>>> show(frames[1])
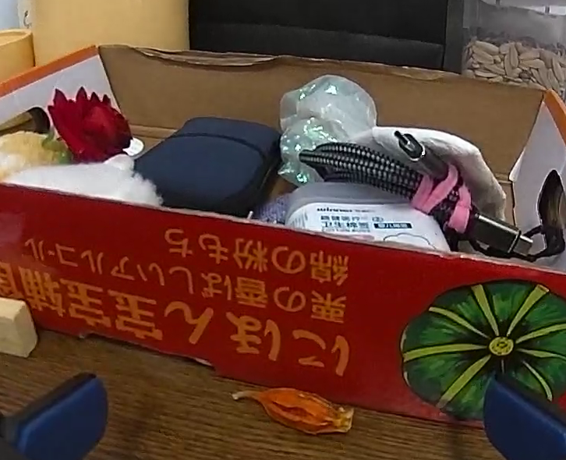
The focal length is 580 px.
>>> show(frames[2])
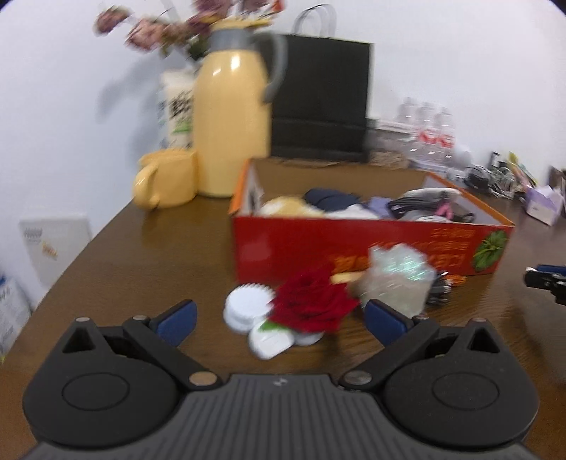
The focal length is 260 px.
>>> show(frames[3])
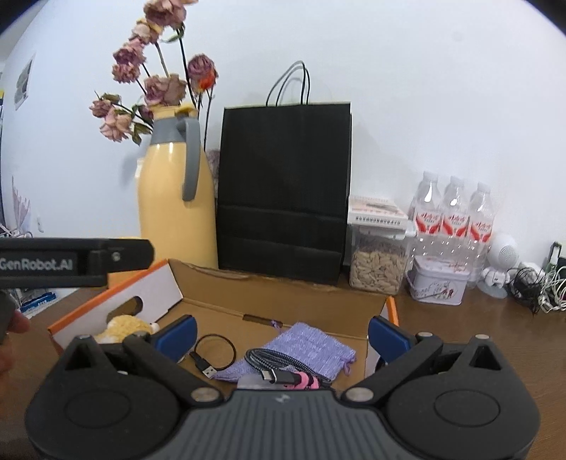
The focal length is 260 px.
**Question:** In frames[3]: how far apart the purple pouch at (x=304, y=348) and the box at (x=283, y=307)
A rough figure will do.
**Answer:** 7 centimetres

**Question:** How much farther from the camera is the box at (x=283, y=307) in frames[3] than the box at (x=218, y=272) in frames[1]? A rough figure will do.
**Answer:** 16 centimetres

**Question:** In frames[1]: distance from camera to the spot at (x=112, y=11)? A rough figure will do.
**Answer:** 42 centimetres

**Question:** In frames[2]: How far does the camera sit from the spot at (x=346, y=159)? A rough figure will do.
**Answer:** 56 centimetres

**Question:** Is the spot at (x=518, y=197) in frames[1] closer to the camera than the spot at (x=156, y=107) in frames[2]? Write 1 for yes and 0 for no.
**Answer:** 1

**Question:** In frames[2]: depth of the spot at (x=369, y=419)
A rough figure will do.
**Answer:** 4 centimetres

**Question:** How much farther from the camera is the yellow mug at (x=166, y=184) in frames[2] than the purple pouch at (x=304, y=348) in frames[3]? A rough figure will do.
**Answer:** 8 centimetres

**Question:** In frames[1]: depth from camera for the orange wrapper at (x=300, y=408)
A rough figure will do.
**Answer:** 19 centimetres

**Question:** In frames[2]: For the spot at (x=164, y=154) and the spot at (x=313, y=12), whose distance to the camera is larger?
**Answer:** the spot at (x=313, y=12)

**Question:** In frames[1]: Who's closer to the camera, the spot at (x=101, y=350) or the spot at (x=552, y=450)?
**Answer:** the spot at (x=552, y=450)

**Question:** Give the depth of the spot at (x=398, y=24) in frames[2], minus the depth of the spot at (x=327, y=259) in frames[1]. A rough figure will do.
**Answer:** 33 centimetres

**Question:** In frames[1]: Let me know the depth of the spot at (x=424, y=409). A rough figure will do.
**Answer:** 19 centimetres

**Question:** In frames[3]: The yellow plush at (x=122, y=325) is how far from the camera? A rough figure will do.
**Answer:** 24 centimetres

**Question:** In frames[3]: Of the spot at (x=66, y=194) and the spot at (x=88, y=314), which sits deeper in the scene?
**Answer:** the spot at (x=66, y=194)

